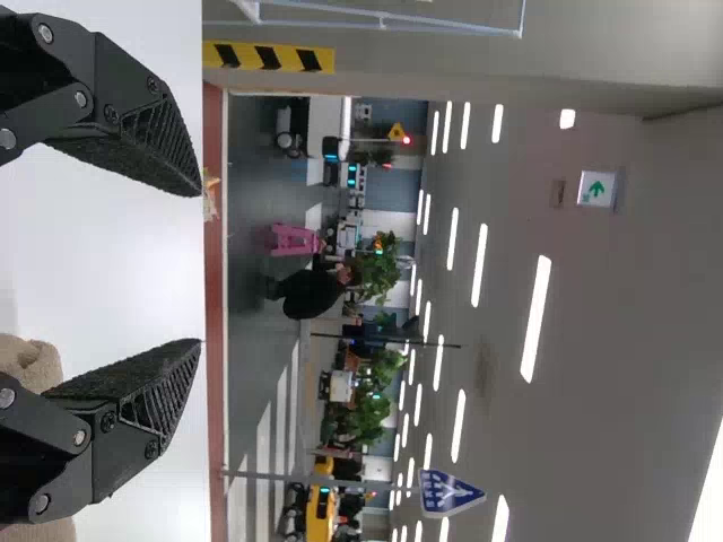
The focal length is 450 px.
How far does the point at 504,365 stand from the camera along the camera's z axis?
532.8 centimetres

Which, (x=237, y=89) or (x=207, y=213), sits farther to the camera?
(x=237, y=89)

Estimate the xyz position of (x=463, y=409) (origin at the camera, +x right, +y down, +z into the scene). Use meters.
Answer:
(1.673, 2.321, 7.192)

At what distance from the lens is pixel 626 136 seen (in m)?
2.981

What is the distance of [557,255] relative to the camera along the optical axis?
3.997 m

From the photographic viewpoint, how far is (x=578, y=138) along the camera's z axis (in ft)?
12.126

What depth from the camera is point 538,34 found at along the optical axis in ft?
6.372

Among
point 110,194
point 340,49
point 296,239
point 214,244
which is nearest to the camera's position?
point 110,194

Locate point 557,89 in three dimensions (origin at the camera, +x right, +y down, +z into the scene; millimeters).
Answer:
(984, -886, 2203)

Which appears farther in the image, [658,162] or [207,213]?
[658,162]

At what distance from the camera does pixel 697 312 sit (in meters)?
2.244

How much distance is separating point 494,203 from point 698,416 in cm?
436.8

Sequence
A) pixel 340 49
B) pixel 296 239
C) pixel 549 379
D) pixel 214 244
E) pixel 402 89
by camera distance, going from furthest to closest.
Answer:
pixel 296 239 → pixel 549 379 → pixel 214 244 → pixel 402 89 → pixel 340 49

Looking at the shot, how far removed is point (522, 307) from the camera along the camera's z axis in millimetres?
4829

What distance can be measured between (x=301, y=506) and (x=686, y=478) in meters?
6.019

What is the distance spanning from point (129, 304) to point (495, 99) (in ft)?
8.461

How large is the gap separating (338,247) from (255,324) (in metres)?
5.787

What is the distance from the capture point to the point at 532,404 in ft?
14.309

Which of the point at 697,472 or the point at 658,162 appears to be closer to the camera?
the point at 697,472

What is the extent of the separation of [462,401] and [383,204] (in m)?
5.722

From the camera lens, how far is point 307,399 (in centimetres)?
796.0

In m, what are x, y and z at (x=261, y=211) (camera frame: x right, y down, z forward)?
(-0.935, -0.519, 4.190)

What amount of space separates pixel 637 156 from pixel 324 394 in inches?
315.43
